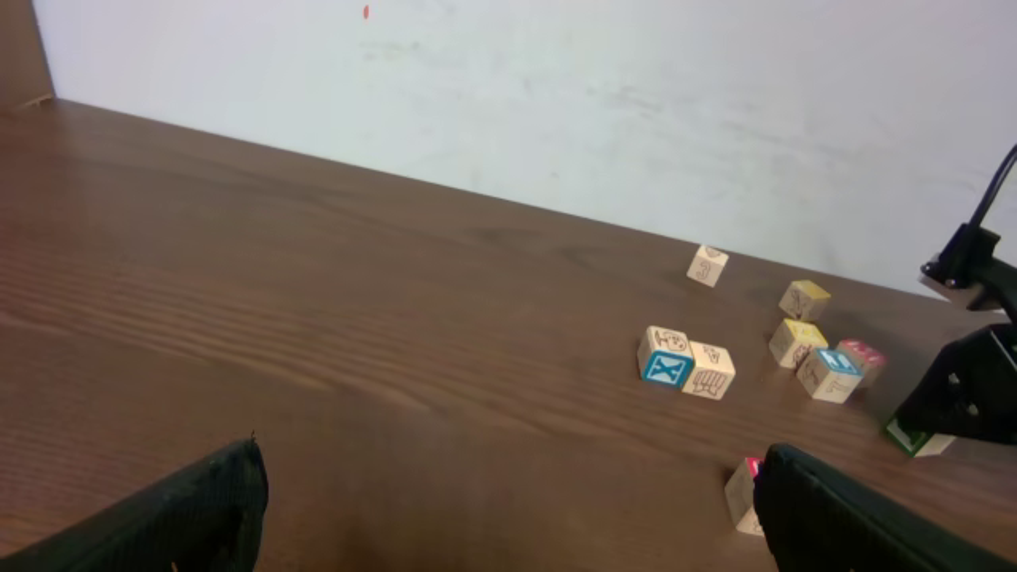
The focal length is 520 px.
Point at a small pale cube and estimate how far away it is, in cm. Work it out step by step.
Location: (711, 378)
Edge pixels: (705, 395), (714, 347)
Size in pixels = sqrt((714 - 705)^2 + (395 - 347)^2) = 49 px
Real size: about 3.6 cm
Depth = focal length * real size / size in pixels = 520 * 3.6 / 49 = 38.2 cm
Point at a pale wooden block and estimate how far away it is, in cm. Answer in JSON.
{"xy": [806, 299], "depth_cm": 50.4}
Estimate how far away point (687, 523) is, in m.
0.290
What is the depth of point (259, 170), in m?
0.545
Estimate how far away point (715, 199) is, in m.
0.595
